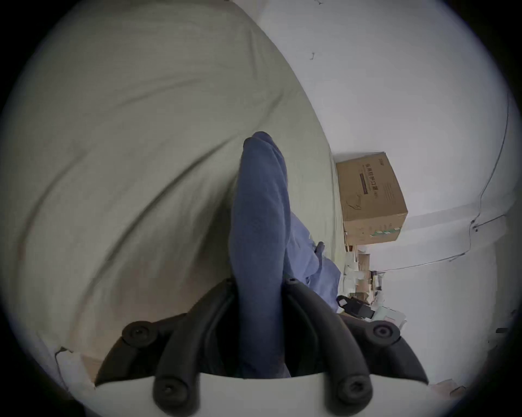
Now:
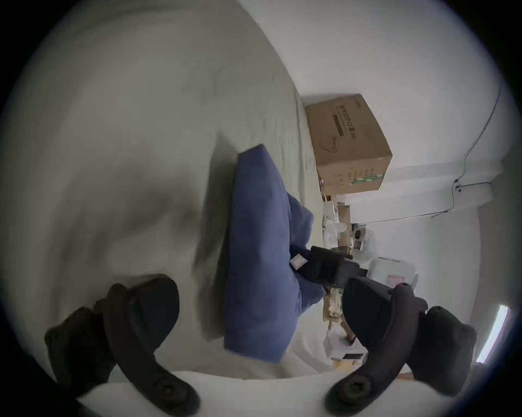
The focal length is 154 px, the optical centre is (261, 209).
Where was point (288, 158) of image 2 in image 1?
[326, 227]
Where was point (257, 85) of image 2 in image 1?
[313, 177]
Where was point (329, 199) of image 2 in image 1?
[351, 249]
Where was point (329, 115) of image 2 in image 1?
[356, 174]
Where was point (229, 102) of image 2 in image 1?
[305, 204]
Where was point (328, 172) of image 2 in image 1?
[352, 226]
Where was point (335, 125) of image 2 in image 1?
[361, 183]
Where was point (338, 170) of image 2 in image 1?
[361, 224]
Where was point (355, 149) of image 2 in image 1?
[376, 207]
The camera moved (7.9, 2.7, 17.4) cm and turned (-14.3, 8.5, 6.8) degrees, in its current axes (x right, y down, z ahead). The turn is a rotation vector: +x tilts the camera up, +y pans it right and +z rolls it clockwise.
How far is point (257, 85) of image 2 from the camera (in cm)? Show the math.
In image 1: (313, 177)
Lens distortion: too large to triangulate
Depth ≈ 23.3 cm
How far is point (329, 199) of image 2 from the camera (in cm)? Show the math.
In image 1: (351, 249)
Lens distortion: too large to triangulate
Depth ≈ 132.6 cm
